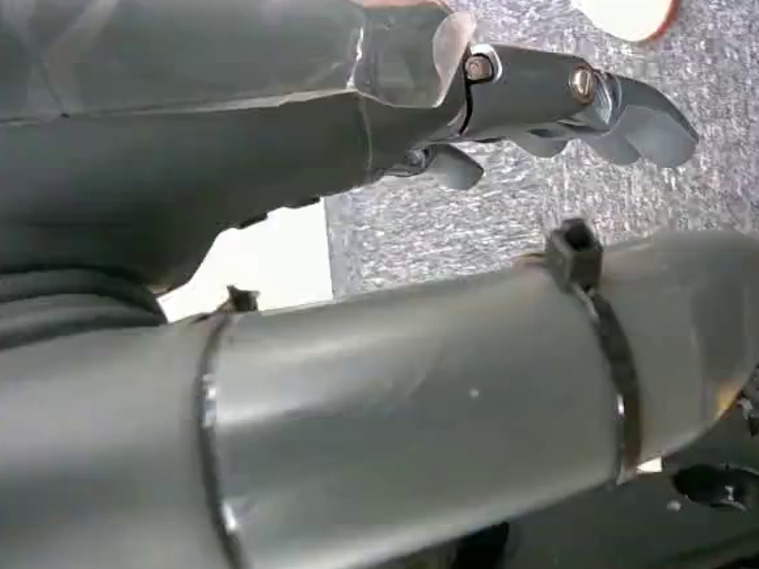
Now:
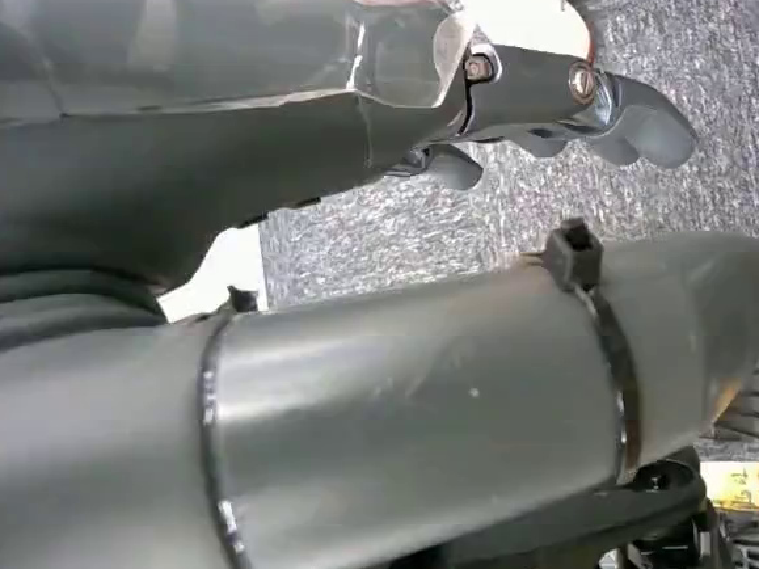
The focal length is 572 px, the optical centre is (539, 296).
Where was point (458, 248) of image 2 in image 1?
[518, 209]
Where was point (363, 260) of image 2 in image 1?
[422, 215]
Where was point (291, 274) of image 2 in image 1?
[351, 226]
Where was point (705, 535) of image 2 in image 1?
out of view
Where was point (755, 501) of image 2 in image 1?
out of view
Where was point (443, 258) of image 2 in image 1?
[503, 219]
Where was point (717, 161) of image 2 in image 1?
out of view
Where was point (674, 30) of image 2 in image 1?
out of view
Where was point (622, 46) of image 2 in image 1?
out of view
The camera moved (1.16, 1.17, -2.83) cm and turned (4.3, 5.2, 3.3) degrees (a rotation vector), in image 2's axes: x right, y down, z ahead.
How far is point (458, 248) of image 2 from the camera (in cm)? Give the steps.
In image 1: (518, 209)
Lens distortion: small
Without the rotation = (518, 209) rotated by (-4.3, -5.2, -3.3) degrees = (462, 255)
Parallax in y = 255 - 248 = 7 px, too small to triangulate
Depth ~ 86.2 cm
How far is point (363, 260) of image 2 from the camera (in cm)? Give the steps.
In image 1: (422, 215)
Lens distortion: small
Without the rotation = (422, 215) rotated by (-4.3, -5.2, -3.3) degrees = (364, 266)
Parallax in y = 266 - 260 = 6 px, too small to triangulate
Depth ~ 99.9 cm
